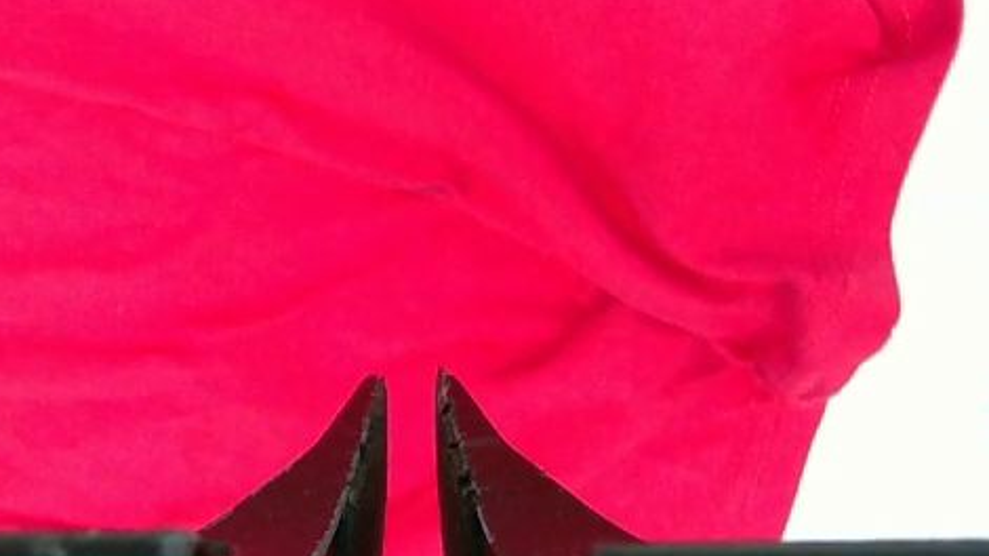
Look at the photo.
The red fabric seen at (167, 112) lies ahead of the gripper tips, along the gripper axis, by 11.0 centimetres.
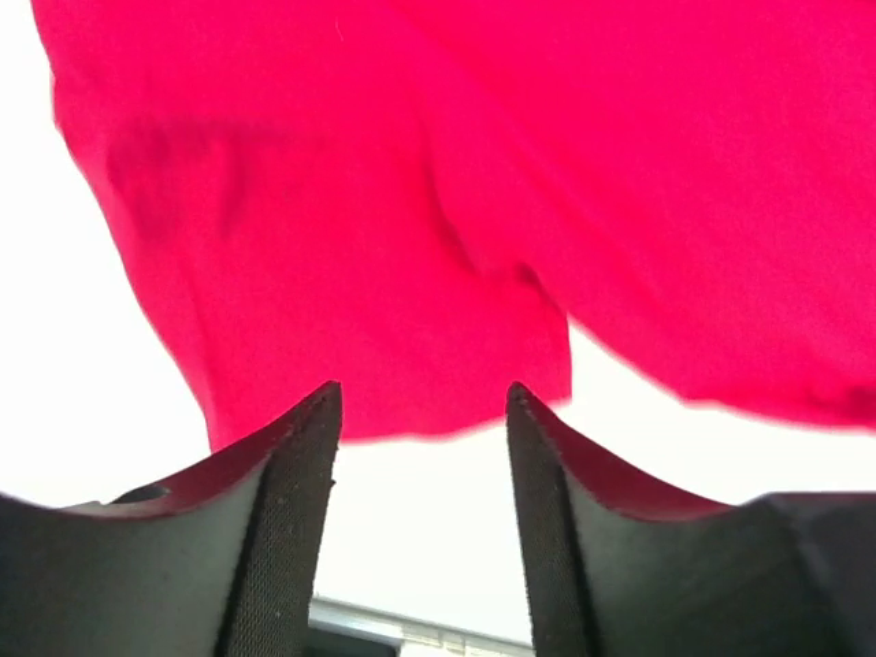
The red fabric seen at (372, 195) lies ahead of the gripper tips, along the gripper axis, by 10.9 centimetres.
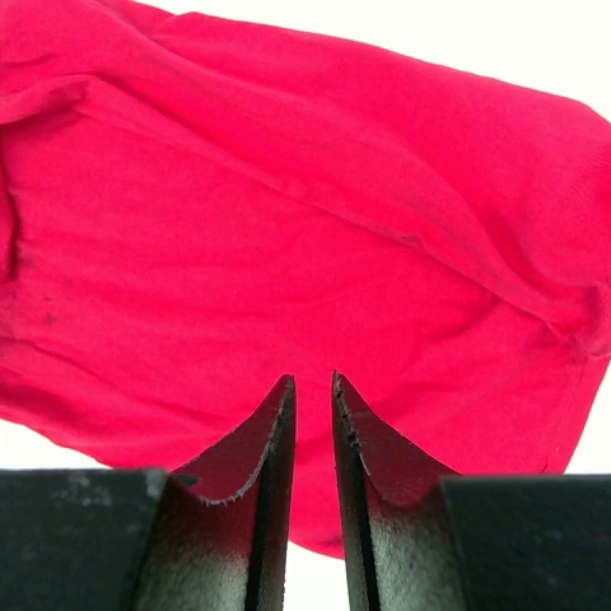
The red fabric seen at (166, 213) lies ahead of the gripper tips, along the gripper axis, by 17.3 centimetres.
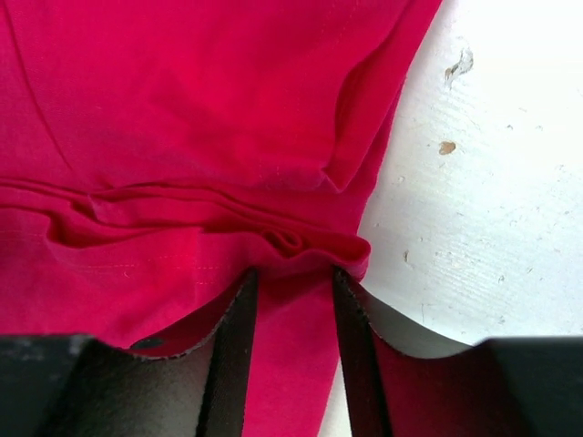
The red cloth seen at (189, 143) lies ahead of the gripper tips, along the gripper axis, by 1.8 centimetres.
